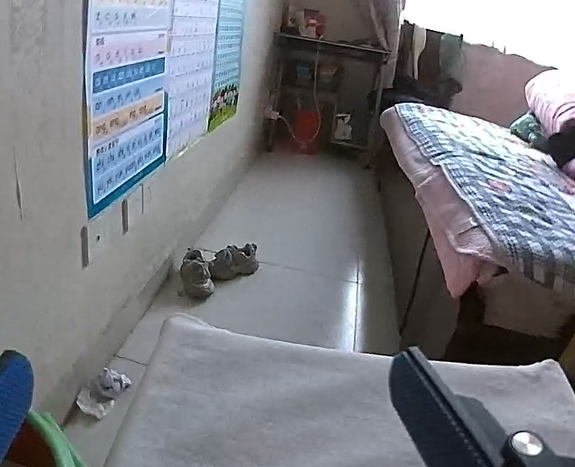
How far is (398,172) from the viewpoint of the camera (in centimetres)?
184.7

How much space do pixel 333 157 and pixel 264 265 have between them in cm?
143.1

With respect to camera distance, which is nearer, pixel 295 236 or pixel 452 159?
pixel 452 159

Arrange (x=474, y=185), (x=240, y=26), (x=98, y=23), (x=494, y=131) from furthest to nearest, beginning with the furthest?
(x=494, y=131), (x=240, y=26), (x=474, y=185), (x=98, y=23)

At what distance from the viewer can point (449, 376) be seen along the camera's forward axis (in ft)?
1.60

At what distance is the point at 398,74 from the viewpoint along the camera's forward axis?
2.69m

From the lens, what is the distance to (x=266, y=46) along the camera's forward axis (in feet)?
7.23

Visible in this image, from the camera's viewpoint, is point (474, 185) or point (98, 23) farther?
point (474, 185)

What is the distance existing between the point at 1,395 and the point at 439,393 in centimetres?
10.0

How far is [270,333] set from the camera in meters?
1.19

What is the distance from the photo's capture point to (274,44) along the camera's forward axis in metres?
2.43

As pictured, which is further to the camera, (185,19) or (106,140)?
(185,19)

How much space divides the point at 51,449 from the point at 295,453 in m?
0.21

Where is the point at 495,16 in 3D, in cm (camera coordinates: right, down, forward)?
(150.2, -145.7, 255.0)

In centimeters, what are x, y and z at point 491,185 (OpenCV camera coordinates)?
(53.6, -12.1, 106.1)

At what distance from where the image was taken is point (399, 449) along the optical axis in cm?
38.6

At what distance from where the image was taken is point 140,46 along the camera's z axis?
0.84m

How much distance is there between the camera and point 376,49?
2549 mm

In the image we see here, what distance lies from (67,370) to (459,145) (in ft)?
4.55

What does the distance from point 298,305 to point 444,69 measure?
210.7cm

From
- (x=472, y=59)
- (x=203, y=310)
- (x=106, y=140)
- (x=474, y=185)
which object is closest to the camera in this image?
(x=106, y=140)

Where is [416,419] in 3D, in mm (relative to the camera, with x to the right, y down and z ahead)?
(32, 44, 96)

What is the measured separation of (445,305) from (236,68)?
1.27 m
